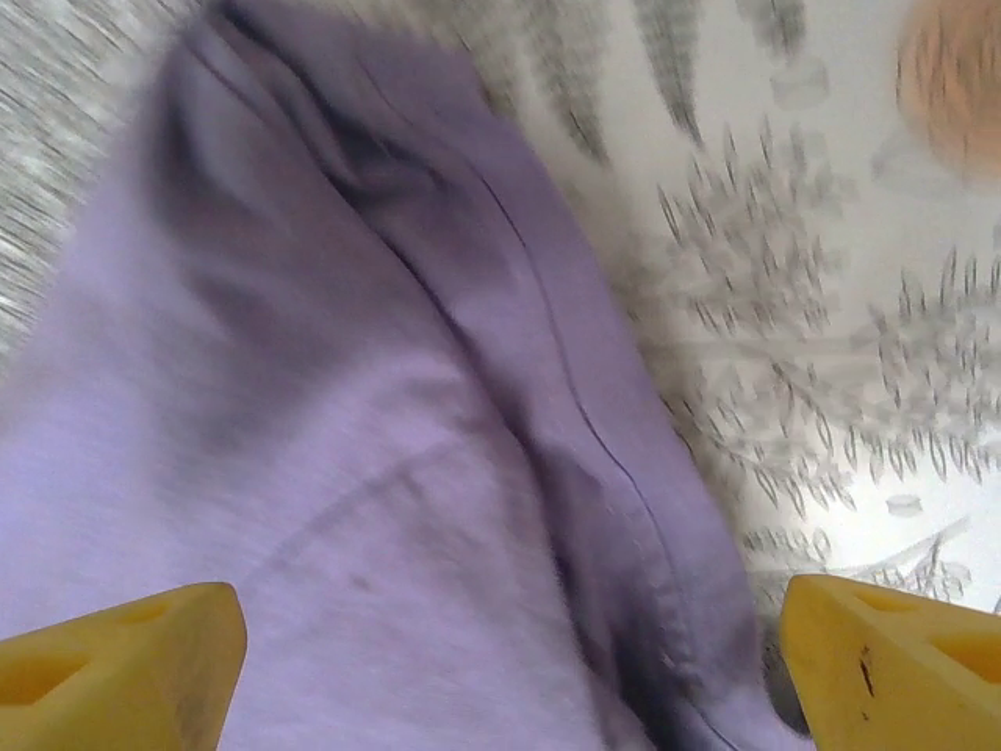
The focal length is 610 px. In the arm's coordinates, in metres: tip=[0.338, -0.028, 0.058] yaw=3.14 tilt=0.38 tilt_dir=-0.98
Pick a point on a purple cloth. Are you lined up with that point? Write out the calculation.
Purple cloth: at (329, 376)
Spot straight below the gripper: (541, 539)
Offset right in the picture ≈ -0.045 m
Offset up in the picture ≈ 0.031 m
Picture right, in the arm's axes = (cos(yaw), sin(yaw)) = (cos(3.14), sin(3.14)) = (-1.000, 0.002)
Picture up, in the arm's axes = (-sin(yaw), cos(yaw)) = (-0.002, -1.000)
Move = offset right × picture right + offset up × picture up = -0.045 × (-1.000, 0.002) + 0.031 × (-0.002, -1.000) = (0.045, -0.031) m
New position = tip + move = (0.338, -0.028) + (0.045, -0.031) = (0.383, -0.059) m
Distance to move = √(0.045² + (-0.031)²) = 0.055 m
Lined up (within 0.02 m)? 0.055 ≥ 0.02, so no
